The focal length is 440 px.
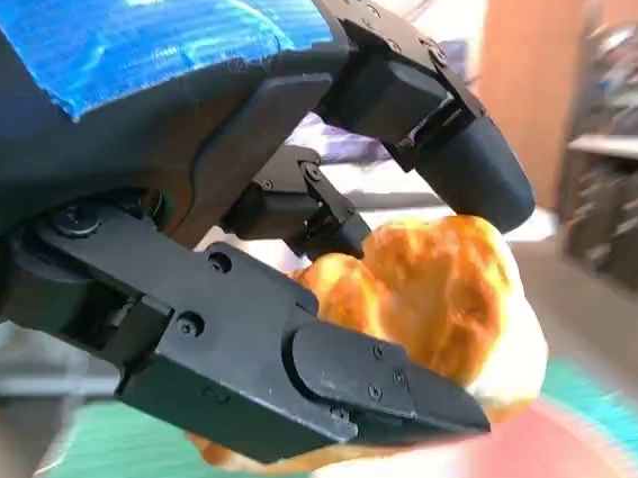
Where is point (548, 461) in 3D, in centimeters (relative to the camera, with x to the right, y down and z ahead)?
(16.6, 16.2, 31.4)

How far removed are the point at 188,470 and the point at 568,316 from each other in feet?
7.349

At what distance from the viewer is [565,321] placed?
210.1 centimetres

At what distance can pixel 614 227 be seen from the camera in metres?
2.445

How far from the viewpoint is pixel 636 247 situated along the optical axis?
2.300 meters

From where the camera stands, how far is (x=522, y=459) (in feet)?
1.080

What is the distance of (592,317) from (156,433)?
2298mm

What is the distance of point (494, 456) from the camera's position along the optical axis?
1.135 ft

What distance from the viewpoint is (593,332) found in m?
1.999

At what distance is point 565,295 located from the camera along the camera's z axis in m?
2.387

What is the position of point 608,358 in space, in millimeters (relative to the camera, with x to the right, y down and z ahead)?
(1199, 494, 1803)

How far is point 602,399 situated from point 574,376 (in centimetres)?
4.5

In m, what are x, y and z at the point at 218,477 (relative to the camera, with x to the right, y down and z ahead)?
(-0.084, 0.199, 0.363)

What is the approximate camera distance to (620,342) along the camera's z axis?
1.915 meters

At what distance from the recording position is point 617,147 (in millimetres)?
2467
